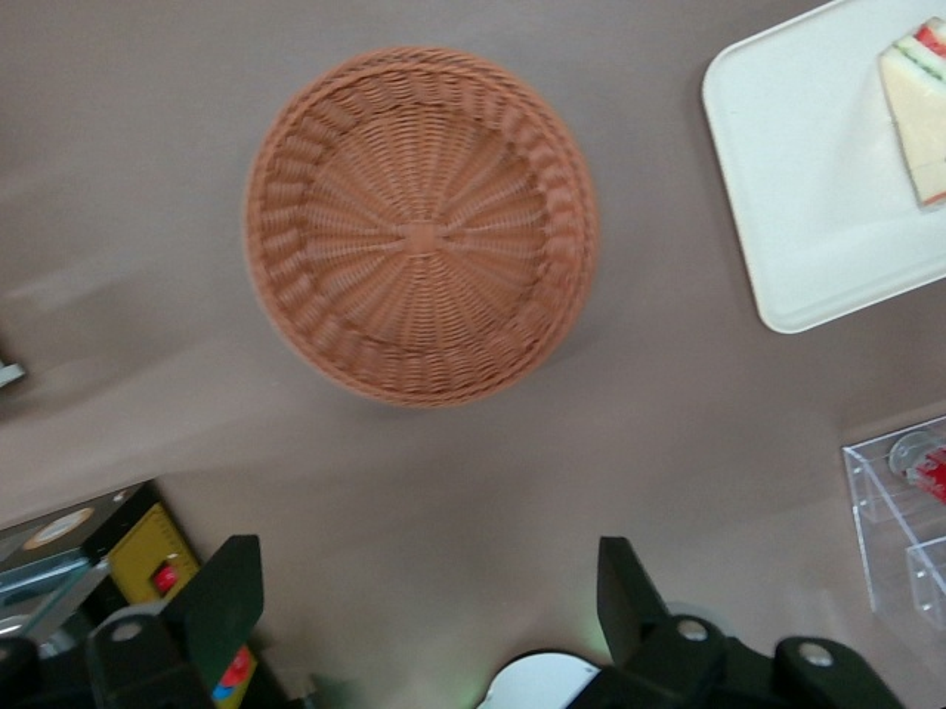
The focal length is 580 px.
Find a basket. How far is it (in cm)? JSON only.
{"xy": [422, 214], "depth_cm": 50.8}
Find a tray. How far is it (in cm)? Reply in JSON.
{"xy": [838, 240], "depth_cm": 52.7}
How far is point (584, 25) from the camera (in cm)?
47.1
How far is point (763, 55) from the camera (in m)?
0.477
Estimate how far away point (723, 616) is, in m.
0.667
